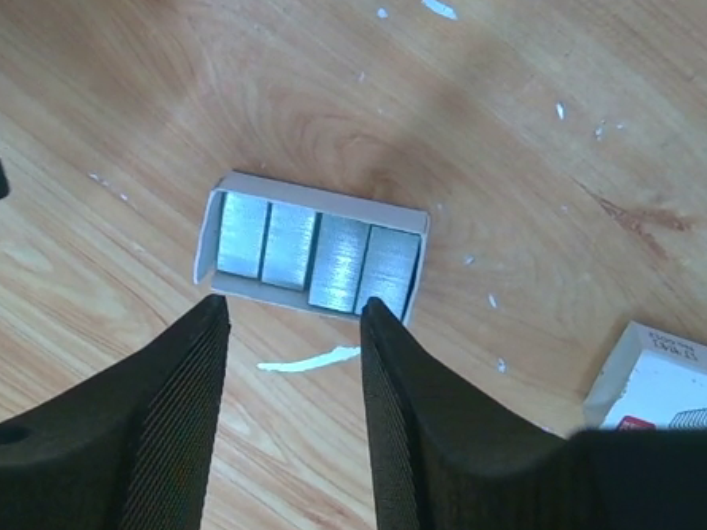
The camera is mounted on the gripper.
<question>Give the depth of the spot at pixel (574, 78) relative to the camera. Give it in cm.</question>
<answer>Approximately 16.1 cm.</answer>
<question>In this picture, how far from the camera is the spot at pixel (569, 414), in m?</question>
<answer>Approximately 0.204 m.</answer>
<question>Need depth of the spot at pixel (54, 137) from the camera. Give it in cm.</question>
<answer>Approximately 18.5 cm.</answer>
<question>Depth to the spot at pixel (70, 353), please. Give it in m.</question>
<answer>Approximately 0.219 m.</answer>
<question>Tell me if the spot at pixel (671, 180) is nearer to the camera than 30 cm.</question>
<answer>Yes.</answer>
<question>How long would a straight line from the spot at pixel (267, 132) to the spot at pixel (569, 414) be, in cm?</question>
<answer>Approximately 11.9 cm.</answer>
